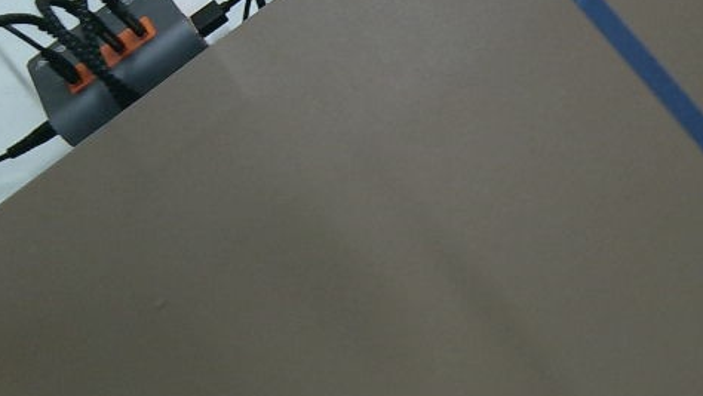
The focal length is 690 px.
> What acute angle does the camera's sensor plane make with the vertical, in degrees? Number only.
76
